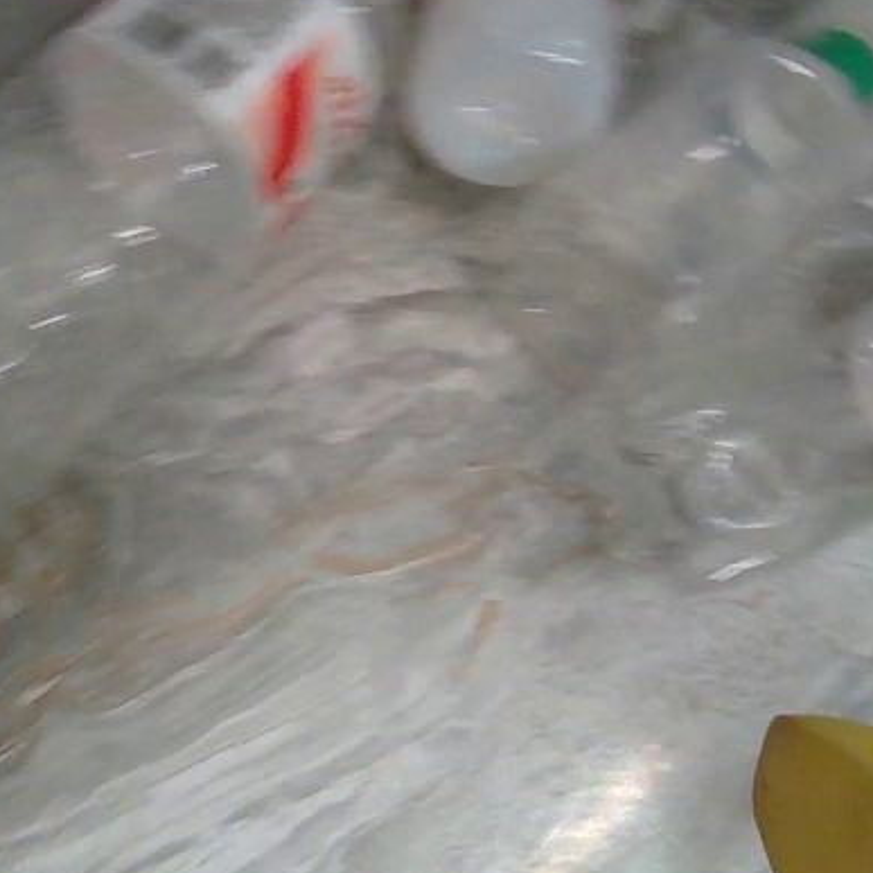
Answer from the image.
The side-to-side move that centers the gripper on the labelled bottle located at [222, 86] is 2.3 centimetres to the left.
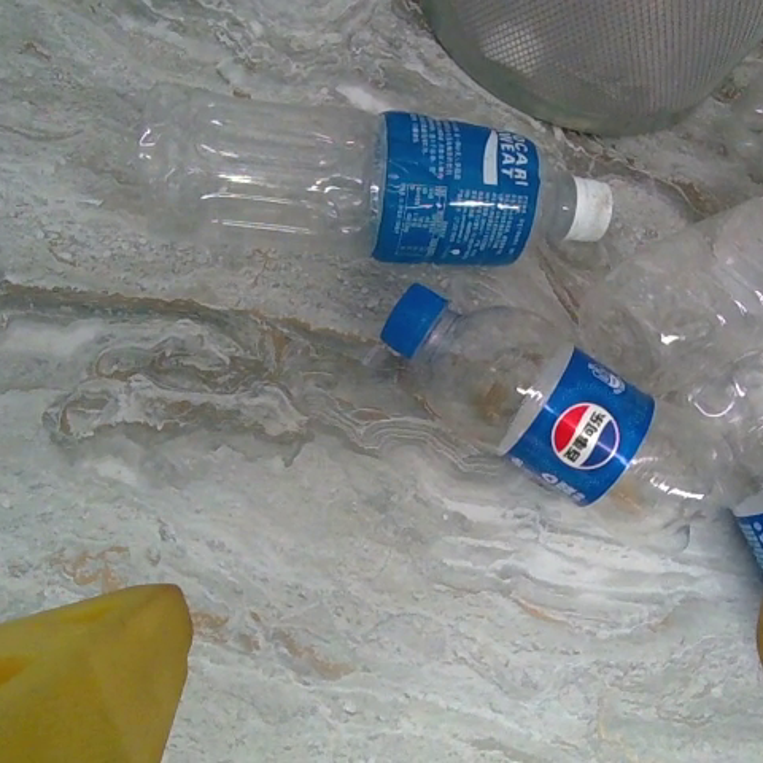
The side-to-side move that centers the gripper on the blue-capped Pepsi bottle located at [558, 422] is 3.5 centimetres to the right.
